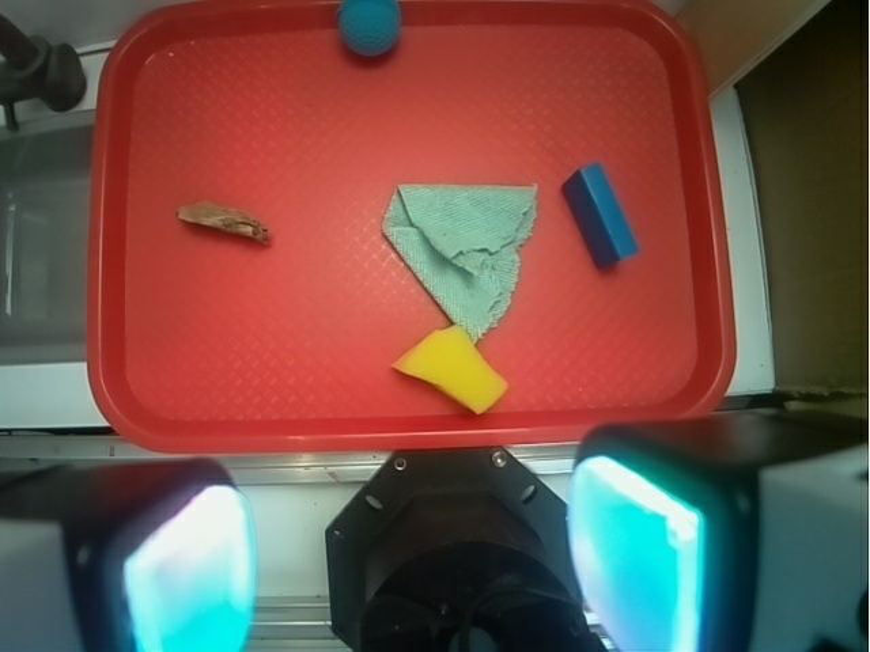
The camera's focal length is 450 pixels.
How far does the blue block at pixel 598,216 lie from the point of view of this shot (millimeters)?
roughly 266 mm
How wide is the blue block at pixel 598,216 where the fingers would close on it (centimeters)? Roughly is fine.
roughly 3 cm
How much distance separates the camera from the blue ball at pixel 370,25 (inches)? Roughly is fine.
roughly 11 in
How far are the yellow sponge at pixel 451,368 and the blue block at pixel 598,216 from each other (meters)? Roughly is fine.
roughly 0.13 m
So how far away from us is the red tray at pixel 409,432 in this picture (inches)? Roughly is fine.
roughly 11 in
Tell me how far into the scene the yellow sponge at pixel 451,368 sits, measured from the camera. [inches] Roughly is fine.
roughly 10 in
